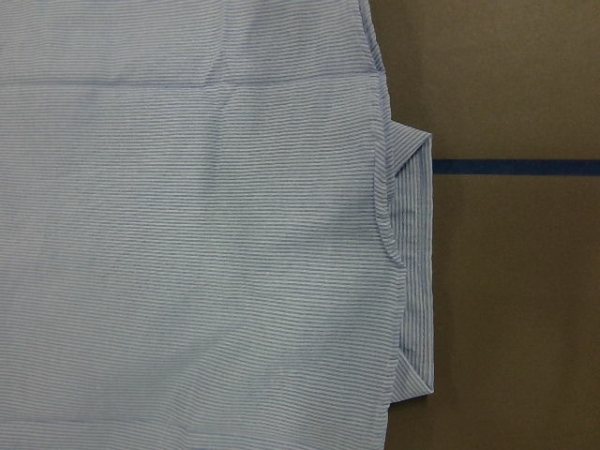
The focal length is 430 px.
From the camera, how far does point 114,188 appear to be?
1.101 feet

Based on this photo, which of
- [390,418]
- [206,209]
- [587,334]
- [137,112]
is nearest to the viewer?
[587,334]

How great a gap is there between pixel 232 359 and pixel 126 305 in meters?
0.093

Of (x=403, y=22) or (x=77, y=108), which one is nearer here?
(x=403, y=22)

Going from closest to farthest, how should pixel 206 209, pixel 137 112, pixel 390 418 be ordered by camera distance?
pixel 390 418 → pixel 206 209 → pixel 137 112

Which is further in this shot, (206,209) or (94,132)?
(94,132)

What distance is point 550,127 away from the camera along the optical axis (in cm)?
26.9

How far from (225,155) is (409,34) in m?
0.152

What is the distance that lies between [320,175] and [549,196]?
14.3 centimetres

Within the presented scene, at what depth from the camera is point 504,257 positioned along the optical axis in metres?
0.271

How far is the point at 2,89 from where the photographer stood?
1.242 ft

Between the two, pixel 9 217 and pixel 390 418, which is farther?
pixel 9 217

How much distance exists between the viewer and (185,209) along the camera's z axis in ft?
1.047

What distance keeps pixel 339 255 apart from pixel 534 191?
0.127m

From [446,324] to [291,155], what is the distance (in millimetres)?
152

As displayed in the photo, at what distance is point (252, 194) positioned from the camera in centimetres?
30.5

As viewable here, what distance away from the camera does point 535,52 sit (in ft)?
0.897

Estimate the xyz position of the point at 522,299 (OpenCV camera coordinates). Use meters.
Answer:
(0.136, 0.047, 0.267)

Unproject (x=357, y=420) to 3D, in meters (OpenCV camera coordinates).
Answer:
(0.036, 0.125, 0.275)

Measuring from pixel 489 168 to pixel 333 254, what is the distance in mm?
114

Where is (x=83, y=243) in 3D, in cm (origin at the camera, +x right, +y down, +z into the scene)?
(-16.9, 1.5, 33.8)

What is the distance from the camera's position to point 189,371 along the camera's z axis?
1.027 ft

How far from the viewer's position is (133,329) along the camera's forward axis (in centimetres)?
32.1
